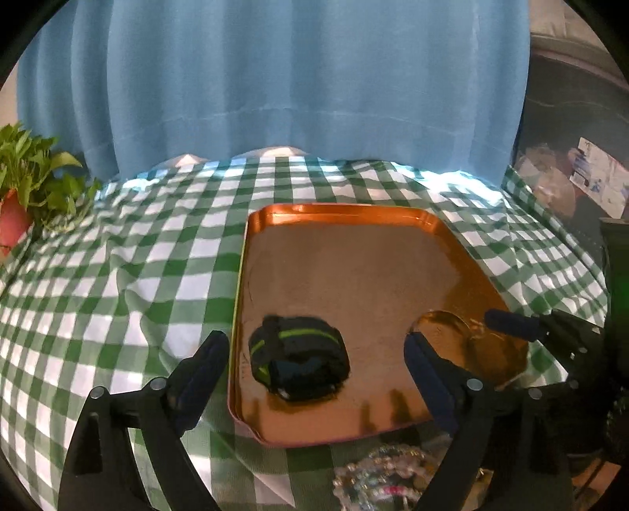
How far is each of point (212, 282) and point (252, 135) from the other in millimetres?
333

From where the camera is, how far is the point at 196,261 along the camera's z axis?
9.06 inches

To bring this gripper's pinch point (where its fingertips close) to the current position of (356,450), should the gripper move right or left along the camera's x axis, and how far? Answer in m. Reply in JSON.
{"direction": "right", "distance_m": 0.026}

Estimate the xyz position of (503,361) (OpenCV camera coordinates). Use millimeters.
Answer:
(175, 88, 161)

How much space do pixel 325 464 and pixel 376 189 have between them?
1.220ft

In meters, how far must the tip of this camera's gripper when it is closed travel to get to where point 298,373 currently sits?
0.035

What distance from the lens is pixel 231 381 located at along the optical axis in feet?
0.450

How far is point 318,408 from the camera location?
14.2cm

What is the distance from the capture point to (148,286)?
0.660ft

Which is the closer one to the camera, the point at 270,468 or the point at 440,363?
the point at 440,363

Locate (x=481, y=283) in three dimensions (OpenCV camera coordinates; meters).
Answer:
(0.183, 0.019, 0.221)

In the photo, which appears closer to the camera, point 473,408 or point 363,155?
point 473,408

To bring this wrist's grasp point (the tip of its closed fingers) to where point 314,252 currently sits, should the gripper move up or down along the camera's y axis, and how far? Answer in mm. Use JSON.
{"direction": "up", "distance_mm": 49}

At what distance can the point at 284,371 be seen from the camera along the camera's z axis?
0.453 ft

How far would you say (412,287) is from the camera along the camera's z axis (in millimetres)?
228

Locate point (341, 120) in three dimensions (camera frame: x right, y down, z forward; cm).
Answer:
(4.5, -24.7, 35.5)

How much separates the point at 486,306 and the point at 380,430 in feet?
0.556

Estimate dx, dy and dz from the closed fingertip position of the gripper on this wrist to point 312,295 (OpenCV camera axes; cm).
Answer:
(-0.2, -0.9, 8.5)

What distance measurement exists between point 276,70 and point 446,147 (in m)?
0.355

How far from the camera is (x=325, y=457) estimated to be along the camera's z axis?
4.53 inches

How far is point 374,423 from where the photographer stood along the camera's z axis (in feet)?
0.441

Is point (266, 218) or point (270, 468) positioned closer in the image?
point (270, 468)

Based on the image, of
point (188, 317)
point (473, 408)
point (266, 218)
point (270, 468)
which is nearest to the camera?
point (473, 408)

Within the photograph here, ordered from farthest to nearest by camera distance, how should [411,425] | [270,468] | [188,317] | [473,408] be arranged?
[188,317] > [411,425] > [270,468] > [473,408]

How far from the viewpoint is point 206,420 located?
0.402ft

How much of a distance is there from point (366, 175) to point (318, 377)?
0.355 meters

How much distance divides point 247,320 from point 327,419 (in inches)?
3.95
